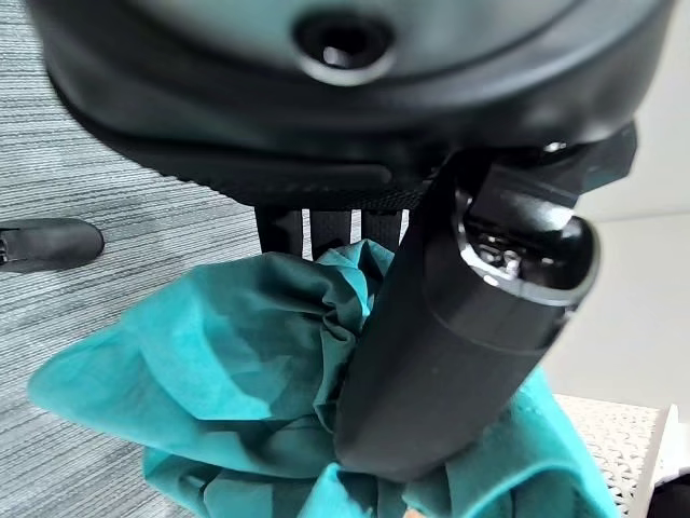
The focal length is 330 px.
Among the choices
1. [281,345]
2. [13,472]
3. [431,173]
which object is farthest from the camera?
[13,472]

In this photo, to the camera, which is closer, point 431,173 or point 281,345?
point 431,173

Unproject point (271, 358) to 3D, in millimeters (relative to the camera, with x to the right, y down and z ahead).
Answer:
(-26, 25, 94)

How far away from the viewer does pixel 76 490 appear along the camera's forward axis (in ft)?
1.486

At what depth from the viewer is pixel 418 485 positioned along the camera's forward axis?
81 mm

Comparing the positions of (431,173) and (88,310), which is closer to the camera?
(431,173)

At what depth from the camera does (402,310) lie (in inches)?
2.54

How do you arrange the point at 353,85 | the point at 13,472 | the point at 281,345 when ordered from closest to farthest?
the point at 353,85 < the point at 281,345 < the point at 13,472

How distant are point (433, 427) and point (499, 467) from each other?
0.66 inches

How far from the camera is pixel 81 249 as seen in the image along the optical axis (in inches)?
17.22

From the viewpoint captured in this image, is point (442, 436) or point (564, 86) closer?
point (564, 86)

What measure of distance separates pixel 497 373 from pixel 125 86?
0.077 metres

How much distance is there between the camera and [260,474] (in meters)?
0.099

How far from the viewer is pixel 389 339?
68mm

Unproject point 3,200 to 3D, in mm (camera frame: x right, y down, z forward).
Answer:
(-454, -91, 409)

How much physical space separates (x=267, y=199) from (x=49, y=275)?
0.531 m

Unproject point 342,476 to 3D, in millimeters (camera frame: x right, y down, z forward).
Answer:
(-5, 55, 87)

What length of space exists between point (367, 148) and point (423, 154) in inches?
0.44

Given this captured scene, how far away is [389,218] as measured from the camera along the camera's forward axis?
115 mm

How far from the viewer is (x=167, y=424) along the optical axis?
9.9 cm

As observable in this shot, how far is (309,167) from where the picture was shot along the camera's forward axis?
63 mm

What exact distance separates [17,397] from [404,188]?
59.8 cm

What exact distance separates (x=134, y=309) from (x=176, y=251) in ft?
1.586
